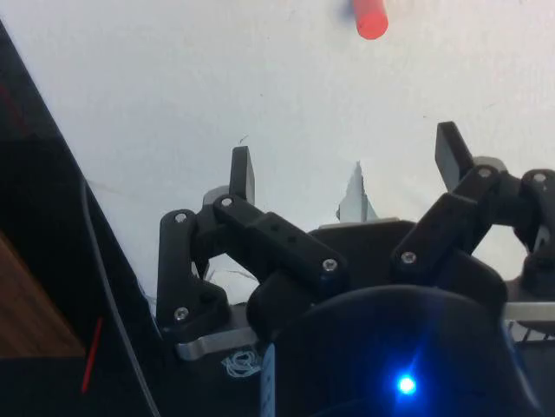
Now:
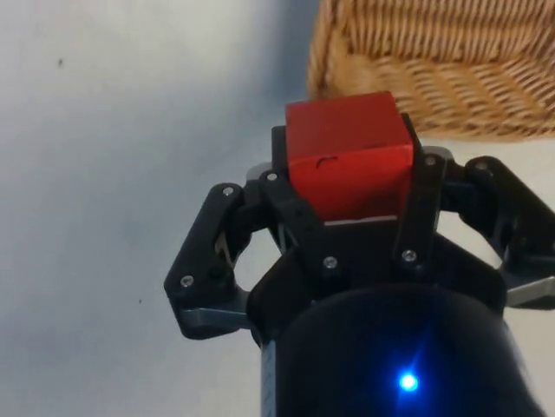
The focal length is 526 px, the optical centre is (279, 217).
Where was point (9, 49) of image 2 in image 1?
out of view
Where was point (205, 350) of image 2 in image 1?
[220, 30]
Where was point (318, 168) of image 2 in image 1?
out of view
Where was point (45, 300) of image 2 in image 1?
out of view
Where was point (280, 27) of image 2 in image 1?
out of view
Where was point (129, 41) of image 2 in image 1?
out of view
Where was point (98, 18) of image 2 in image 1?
out of view
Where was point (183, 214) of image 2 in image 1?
out of view
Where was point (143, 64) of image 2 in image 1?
out of view
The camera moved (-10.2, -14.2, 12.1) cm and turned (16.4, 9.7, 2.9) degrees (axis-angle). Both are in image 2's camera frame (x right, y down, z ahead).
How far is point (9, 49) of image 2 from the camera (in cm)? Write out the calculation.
Same point in image 1: out of view, so can't triangulate
Depth ≈ 31.1 cm
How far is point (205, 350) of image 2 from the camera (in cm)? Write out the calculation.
Same point in image 1: (220, 30)
Lens distortion: small
Corrected for the turn = (220, 30) rotated by (-16.4, -9.7, -2.9) degrees = (127, 190)
Parallax in y = 190 - 350 = -160 px
Pixels from centre = 190 - 217 = -27 px
Depth = (focal length · move down - pixels from centre · move ahead) / parallax = (526 · (-14.2) - (-27) · 12.1) / (-160) = (-7469.2 - (-326.7)) / (-160) = -7142.5 / (-160) = 44.6 cm
